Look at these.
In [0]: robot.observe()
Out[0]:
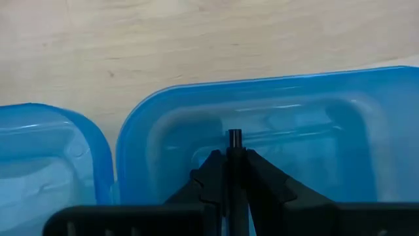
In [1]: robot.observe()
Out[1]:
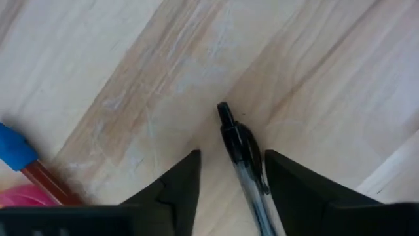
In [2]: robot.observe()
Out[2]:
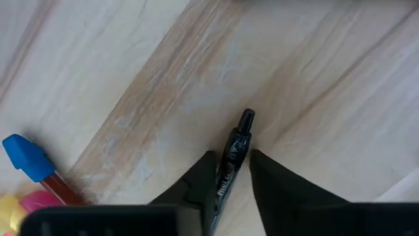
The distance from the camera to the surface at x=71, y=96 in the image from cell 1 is 8.6 centimetres.
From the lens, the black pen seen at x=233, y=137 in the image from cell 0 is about 10.4 centimetres away.
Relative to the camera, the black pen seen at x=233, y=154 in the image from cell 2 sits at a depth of 8.0 centimetres.
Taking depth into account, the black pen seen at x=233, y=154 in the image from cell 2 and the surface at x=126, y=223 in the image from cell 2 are 5.0 centimetres apart.
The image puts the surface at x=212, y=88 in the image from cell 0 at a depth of 11.4 centimetres.
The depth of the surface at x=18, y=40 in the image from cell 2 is 7.2 centimetres.
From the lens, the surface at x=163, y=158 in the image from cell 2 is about 8.6 centimetres away.
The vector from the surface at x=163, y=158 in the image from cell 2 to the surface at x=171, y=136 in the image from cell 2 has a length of 1.1 centimetres.
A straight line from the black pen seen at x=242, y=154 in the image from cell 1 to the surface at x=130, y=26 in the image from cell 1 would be 6.8 centimetres long.
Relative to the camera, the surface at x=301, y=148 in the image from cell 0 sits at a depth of 11.5 centimetres.
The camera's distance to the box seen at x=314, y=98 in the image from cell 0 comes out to 11.5 centimetres.
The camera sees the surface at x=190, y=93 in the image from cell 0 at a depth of 11.2 centimetres.
